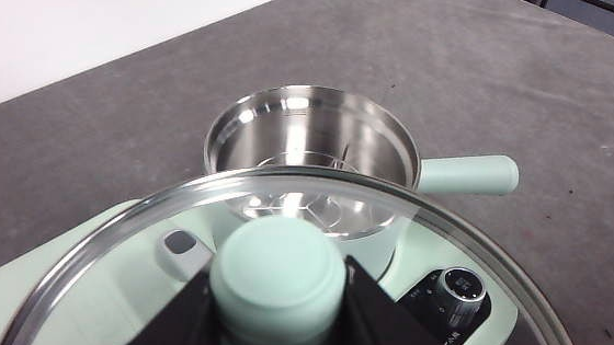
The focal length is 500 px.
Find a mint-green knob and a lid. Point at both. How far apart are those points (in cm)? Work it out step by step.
Mint-green knob: pixel (279, 272), depth ≈ 10.8 cm
Lid: pixel (454, 282), depth ≈ 36.1 cm
Offset in the image plane ≈ 14.3 cm
Depth offset = 36.1 - 10.8 = 25.3 cm
Distance = sqrt(offset in the image plane^2 + depth offset^2) = sqrt(14.3^2 + 25.3^2) = 29.1 cm
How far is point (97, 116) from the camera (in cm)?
60.0
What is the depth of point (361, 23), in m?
0.782
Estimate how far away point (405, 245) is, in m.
0.408
